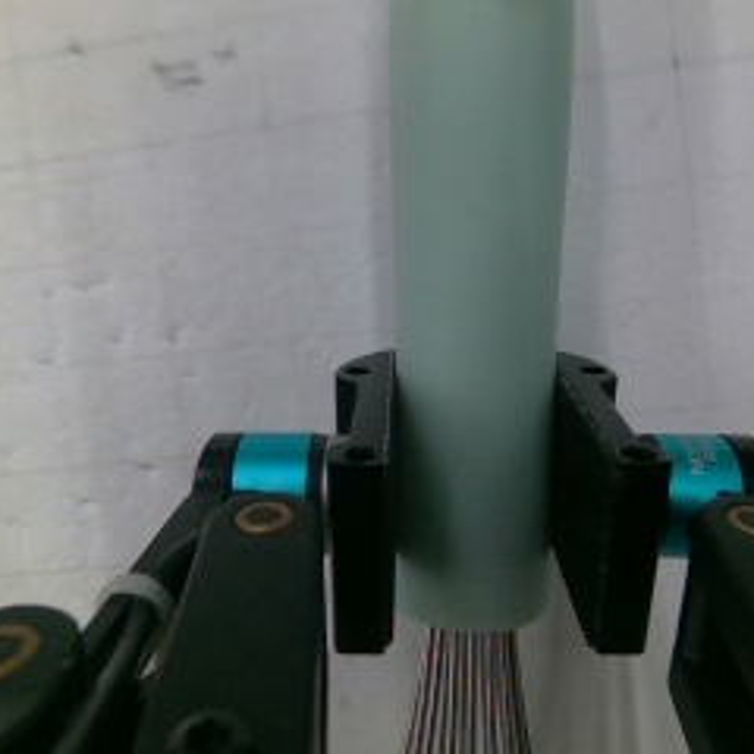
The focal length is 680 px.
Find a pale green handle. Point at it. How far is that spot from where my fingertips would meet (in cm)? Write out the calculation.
Where the fingertips would meet: pixel (460, 422), depth ≈ 11.4 cm
Pale green handle: pixel (482, 51), depth ≈ 7.7 cm
Forward = object depth − fingertip depth = 7.7 − 11.4 = -3.7 cm
Right of the fingertips ≈ -0.1 cm
Down from the fingertips ≈ -4.4 cm
Straight-line distance = √(forward² + right² + down²) = √((-3.7)² + (-0.1)² + (-4.4)²) = 5.7 cm
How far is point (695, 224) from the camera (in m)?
0.117
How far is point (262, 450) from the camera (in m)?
0.076
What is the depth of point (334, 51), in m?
0.122
